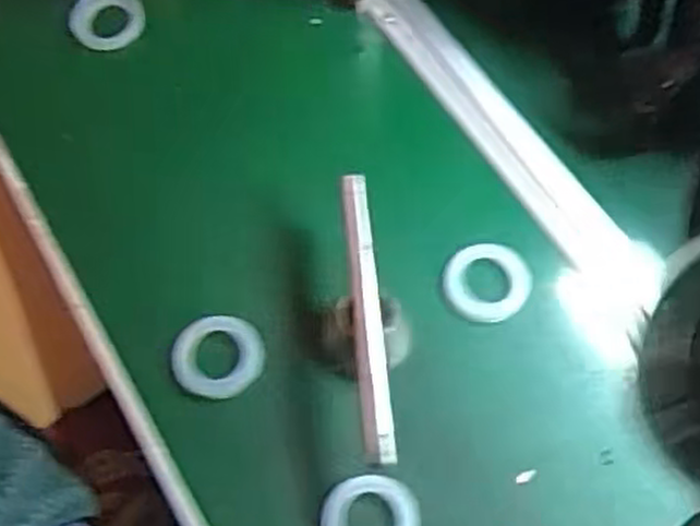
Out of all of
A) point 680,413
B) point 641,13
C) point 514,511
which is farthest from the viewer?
point 641,13

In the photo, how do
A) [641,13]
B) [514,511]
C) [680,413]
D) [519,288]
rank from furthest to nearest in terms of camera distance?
[641,13] → [519,288] → [514,511] → [680,413]

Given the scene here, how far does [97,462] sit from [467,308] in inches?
12.06

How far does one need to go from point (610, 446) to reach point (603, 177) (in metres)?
0.22

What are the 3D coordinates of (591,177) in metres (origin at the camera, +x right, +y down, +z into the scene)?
(0.196, -0.070, 0.693)

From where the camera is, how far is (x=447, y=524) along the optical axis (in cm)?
56.5

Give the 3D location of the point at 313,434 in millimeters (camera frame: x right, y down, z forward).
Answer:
(-26, 120, 596)

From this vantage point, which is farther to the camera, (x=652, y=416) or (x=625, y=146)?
(x=625, y=146)

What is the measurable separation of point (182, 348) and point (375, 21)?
330 millimetres

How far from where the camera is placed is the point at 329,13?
732 mm

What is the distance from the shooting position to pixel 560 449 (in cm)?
58.3

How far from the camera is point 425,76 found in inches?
28.11

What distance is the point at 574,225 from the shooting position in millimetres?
653

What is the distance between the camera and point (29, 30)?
2.450ft

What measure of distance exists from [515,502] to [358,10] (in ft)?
1.39

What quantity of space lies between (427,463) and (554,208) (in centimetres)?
22.0

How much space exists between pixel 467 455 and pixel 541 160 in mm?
244

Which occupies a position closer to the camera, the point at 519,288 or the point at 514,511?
the point at 514,511

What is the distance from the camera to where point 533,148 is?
0.69 meters

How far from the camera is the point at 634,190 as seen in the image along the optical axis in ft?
2.25

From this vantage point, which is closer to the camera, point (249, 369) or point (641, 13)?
point (249, 369)

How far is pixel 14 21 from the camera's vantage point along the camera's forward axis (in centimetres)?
75.9

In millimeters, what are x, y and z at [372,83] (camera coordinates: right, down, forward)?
(19, -152, 717)
